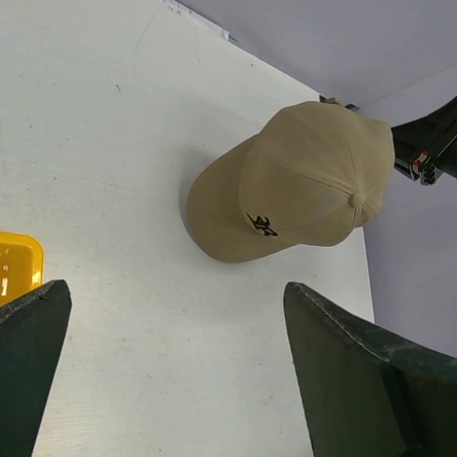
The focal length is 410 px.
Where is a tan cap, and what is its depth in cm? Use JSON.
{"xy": [306, 180], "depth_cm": 42.7}
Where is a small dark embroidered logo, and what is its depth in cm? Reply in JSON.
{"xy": [262, 223], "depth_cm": 48.6}
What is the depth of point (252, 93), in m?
0.714
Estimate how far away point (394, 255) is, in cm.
86.0
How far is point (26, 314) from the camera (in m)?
0.112
